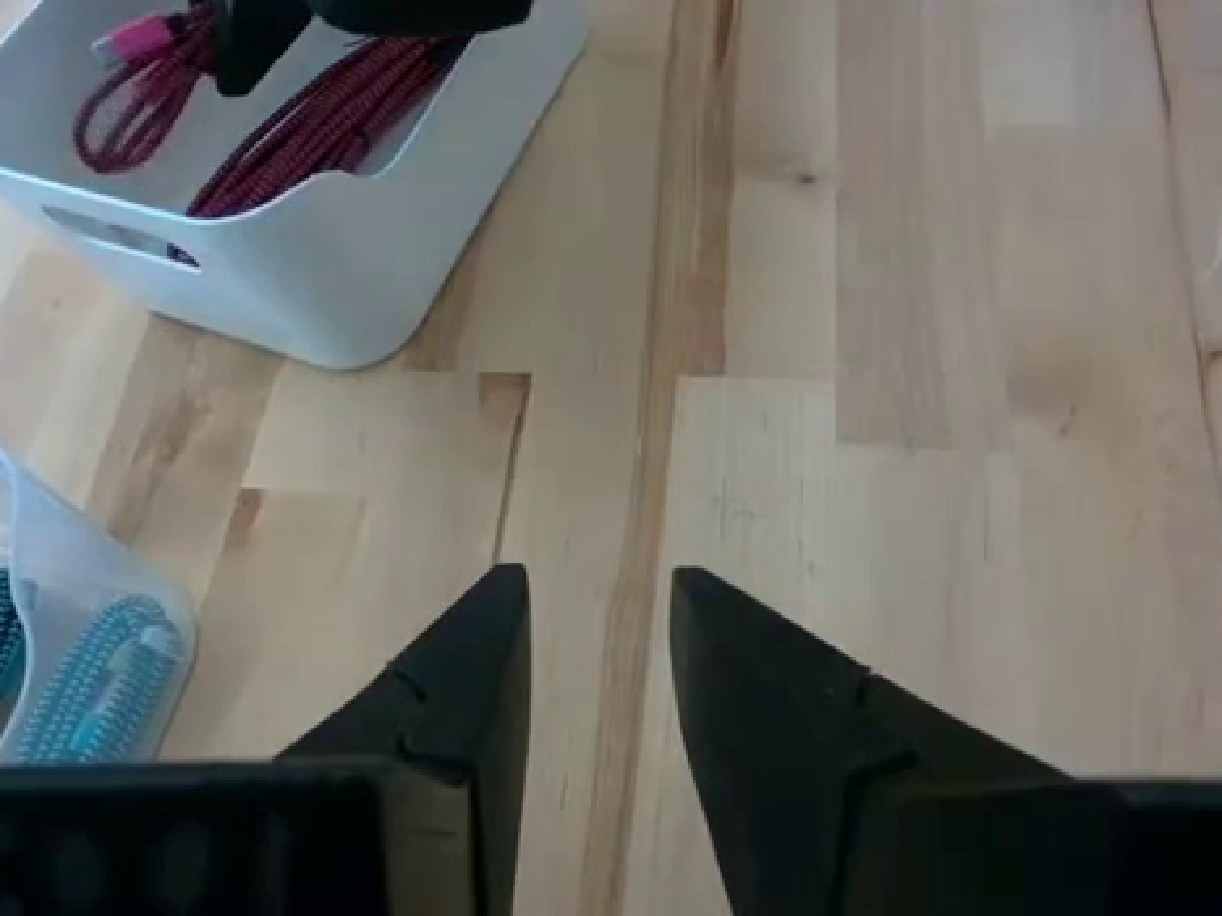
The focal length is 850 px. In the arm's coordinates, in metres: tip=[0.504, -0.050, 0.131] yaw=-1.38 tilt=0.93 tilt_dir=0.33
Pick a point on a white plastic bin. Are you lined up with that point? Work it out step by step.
White plastic bin: pixel (320, 270)
Spot straight below the gripper: (658, 783)
Offset right in the picture ≈ -0.077 m
Offset up in the picture ≈ 0.122 m
Picture right, in the arm's axes = (cos(yaw), sin(yaw)) = (cos(-1.38), sin(-1.38)) = (0.190, -0.982)
Picture up, in the arm's axes = (-sin(yaw), cos(yaw)) = (0.982, 0.190)
Move = offset right × picture right + offset up × picture up = -0.077 × (0.190, -0.982) + 0.122 × (0.982, 0.190) = (0.105, 0.099) m
Target = tip + move = (0.504, -0.050) + (0.105, 0.099) = (0.609, 0.049) m
Length of the move = √(0.105² + 0.099²) = 0.144 m
Lined up (within 0.02 m)? 0.144 ≥ 0.02, so no
